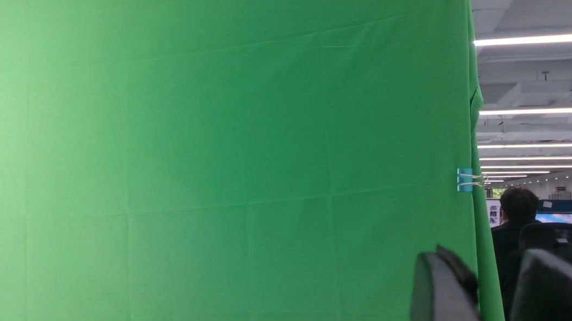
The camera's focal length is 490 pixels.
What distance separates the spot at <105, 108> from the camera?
794 millimeters

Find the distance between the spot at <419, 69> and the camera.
715 millimeters

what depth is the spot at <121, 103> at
791 millimeters

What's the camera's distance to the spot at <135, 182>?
770 millimeters

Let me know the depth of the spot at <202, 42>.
781 millimeters

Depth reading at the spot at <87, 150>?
790 millimeters

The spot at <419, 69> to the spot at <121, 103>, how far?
464 millimeters

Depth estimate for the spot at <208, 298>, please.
732 millimeters

